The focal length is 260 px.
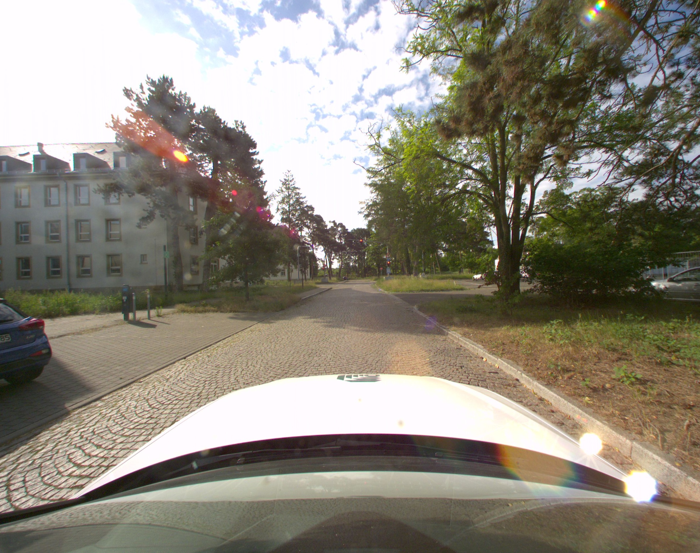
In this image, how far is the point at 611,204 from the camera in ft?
24.1

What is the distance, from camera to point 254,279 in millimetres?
15122

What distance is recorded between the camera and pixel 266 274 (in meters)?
15.9

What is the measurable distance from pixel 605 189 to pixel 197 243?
34.2 metres

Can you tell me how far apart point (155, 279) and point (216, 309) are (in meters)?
18.0

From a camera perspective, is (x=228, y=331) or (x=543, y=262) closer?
(x=228, y=331)

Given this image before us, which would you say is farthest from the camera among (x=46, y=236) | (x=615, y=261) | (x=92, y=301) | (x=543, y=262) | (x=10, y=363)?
(x=46, y=236)

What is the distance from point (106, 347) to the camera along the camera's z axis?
651cm

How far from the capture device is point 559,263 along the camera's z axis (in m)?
8.36

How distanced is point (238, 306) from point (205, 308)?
57.6 inches

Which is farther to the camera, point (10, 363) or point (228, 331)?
point (228, 331)

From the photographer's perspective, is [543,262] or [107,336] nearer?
[107,336]

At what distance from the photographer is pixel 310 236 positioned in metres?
66.4

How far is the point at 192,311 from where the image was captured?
41.3ft

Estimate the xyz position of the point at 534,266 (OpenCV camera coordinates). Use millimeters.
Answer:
(5818, -271, 8464)

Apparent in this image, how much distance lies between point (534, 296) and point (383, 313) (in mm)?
6159

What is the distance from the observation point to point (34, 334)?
4062 millimetres

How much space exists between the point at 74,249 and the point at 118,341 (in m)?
28.4

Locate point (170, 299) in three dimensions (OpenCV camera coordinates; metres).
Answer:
(-10.99, 1.46, 15.62)

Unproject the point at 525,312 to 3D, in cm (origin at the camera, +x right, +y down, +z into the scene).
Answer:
(529, 113, 812)

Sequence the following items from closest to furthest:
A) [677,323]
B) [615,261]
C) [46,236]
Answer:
[677,323] → [615,261] → [46,236]

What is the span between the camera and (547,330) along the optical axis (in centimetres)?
499

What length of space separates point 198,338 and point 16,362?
3601 mm
